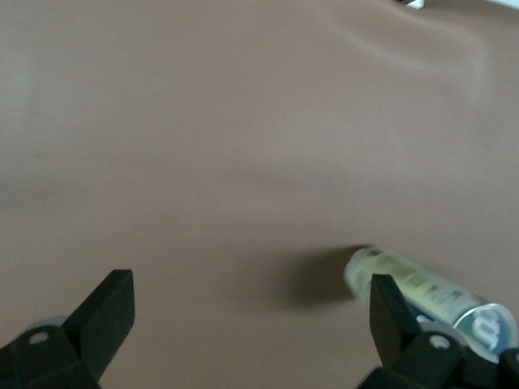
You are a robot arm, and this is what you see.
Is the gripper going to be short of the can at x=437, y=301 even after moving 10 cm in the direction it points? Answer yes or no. Yes.
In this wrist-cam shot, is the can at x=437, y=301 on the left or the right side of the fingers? Right, judging by the image.
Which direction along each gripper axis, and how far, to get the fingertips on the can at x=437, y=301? Shift 15.9 cm to the right, 10.3 cm down and 20.3 cm forward.
